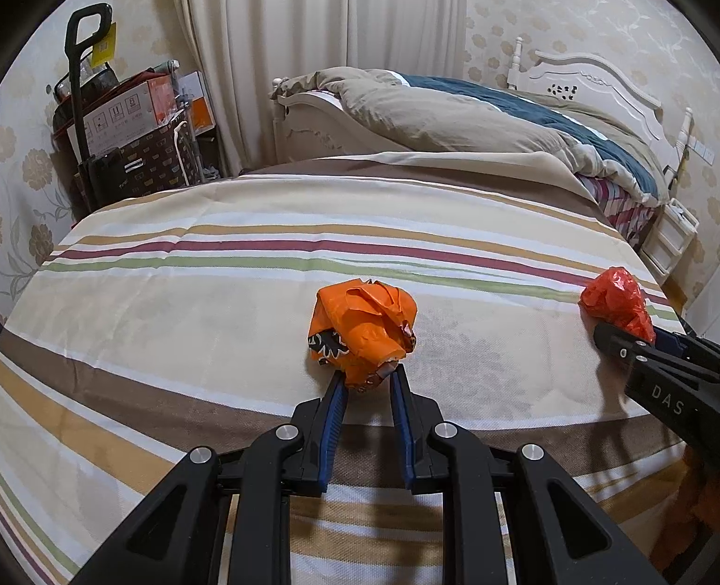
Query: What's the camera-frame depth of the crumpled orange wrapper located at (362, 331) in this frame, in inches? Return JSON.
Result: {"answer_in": 3.7}
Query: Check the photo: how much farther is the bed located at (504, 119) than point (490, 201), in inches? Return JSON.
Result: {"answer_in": 4.7}
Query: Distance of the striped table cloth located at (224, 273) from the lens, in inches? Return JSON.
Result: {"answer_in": 7.1}
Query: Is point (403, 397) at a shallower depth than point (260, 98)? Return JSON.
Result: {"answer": true}
